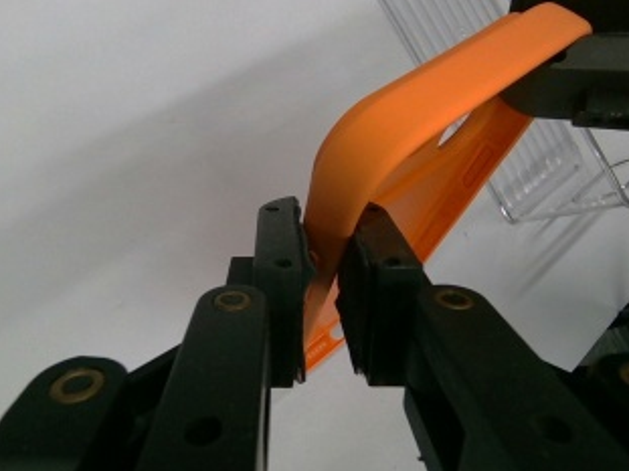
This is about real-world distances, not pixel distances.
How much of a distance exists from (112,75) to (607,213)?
34.7 cm

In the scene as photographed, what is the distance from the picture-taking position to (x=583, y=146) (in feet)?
1.08

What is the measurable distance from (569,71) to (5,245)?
0.20 metres

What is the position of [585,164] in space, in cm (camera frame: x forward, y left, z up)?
(32.8, -19.6, 5.1)

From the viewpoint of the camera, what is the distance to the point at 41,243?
18.2 centimetres

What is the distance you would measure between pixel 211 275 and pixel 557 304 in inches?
9.23

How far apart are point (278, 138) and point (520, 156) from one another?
0.569 feet

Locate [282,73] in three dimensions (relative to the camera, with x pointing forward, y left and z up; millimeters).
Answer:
(241, 18, 89)

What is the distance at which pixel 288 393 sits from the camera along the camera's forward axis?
219 mm

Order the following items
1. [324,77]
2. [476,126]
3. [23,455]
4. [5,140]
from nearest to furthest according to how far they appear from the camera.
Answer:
[23,455] < [476,126] < [5,140] < [324,77]

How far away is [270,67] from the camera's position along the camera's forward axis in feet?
0.78

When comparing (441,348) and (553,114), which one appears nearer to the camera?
(441,348)

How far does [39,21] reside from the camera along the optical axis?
0.632 ft

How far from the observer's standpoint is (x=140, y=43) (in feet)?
0.69

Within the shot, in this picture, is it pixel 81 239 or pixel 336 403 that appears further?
pixel 336 403

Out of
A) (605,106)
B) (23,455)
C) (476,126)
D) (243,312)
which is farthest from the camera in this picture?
(476,126)

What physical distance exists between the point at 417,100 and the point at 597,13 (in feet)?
0.21

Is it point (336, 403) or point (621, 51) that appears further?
point (336, 403)

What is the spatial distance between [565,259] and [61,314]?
31.1cm

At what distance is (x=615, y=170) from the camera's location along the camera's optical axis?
13.65 inches

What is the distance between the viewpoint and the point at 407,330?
0.08m

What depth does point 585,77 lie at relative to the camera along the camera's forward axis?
8.3 cm

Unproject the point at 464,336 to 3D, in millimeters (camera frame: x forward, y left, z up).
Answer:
(65, -22, -15)
